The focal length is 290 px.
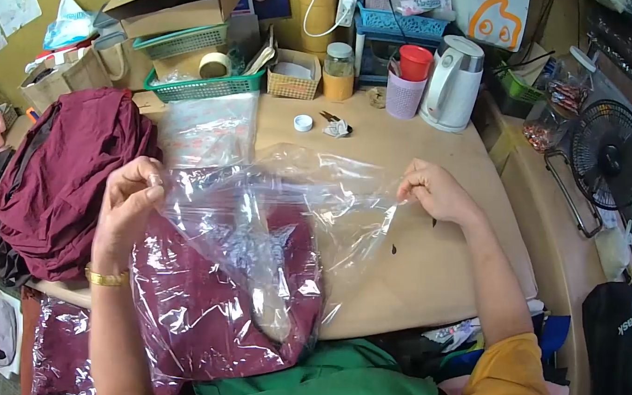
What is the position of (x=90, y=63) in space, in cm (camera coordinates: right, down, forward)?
(-57.8, -35.2, 51.1)

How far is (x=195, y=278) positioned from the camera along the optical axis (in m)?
0.411

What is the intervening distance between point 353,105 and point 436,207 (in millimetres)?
417

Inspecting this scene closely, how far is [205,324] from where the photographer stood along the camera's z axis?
0.379 meters

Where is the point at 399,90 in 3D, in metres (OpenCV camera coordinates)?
(0.198, -0.243, 0.612)

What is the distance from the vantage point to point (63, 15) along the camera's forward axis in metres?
0.486

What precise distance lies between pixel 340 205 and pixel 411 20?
0.502 meters

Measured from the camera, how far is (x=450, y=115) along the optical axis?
616 millimetres

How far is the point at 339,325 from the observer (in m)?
0.422

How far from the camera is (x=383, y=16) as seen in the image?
0.578 meters

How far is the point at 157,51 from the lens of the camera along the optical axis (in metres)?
0.552

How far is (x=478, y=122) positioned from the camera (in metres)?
0.842

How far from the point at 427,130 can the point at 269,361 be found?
0.595 metres

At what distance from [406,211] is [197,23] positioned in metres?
0.584

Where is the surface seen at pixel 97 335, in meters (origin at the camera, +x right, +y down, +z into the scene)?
(-0.242, 0.164, 0.226)

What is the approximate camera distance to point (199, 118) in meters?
0.633
